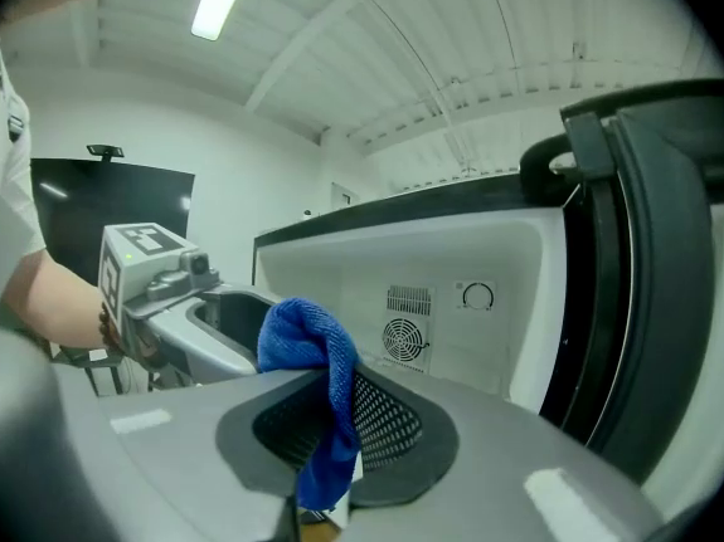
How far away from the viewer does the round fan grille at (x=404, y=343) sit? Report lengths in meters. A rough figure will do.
Approximately 0.33 m
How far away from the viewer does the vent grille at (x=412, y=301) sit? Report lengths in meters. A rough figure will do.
Approximately 0.34 m
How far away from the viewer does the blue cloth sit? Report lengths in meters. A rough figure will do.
Approximately 0.10 m
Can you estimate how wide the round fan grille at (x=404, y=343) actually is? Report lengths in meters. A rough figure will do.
Approximately 0.08 m
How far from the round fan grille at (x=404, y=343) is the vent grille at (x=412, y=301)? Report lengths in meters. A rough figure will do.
Approximately 0.08 m
